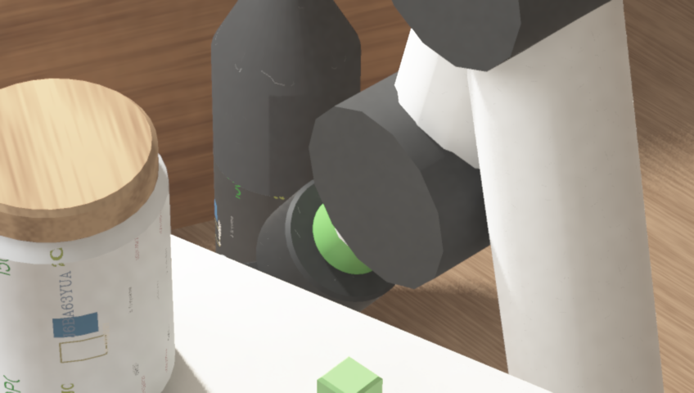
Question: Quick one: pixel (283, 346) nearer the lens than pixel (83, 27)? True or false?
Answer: true

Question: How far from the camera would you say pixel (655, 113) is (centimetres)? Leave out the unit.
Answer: 200

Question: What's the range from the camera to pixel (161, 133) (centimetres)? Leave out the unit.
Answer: 184

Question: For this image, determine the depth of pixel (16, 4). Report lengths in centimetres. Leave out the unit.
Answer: 174

